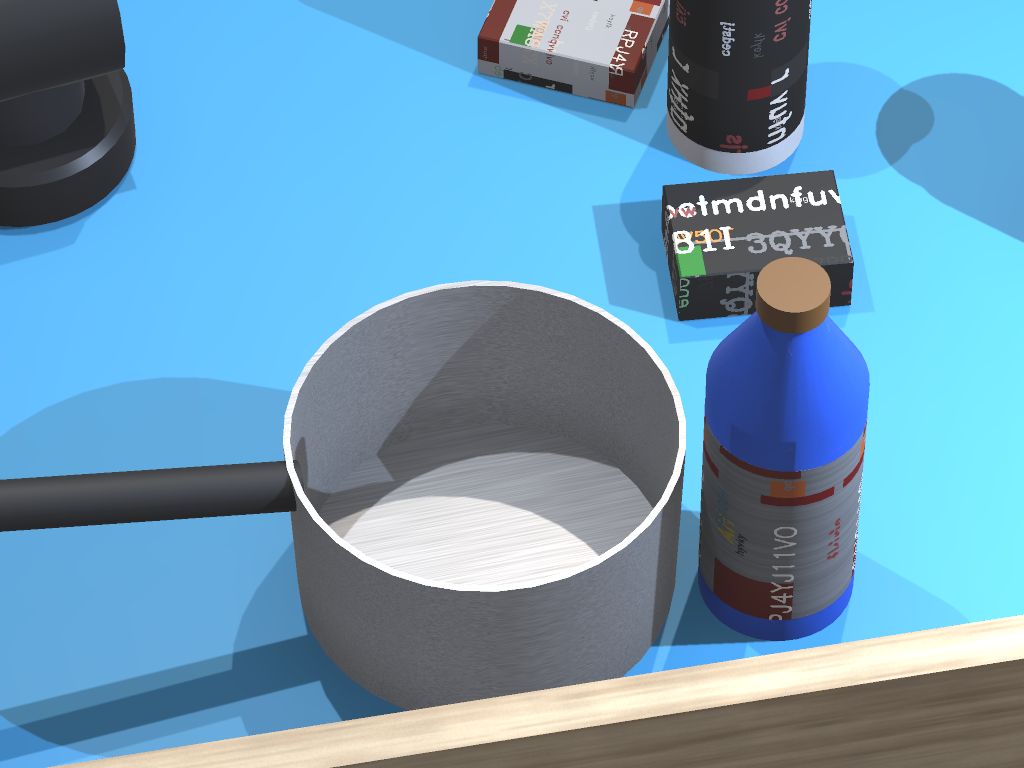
**How wide is the bottle at (782, 461), for grasping purposes, in m? Format: JSON**
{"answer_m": 0.07}

**Estimate depth: the box at (749, 236). (in m) Format: JSON**
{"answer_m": 2.17}

**Could you tell me how far apart the bottle at (782, 461) and the box at (749, 236) really are, in m? Format: JSON**
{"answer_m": 0.23}

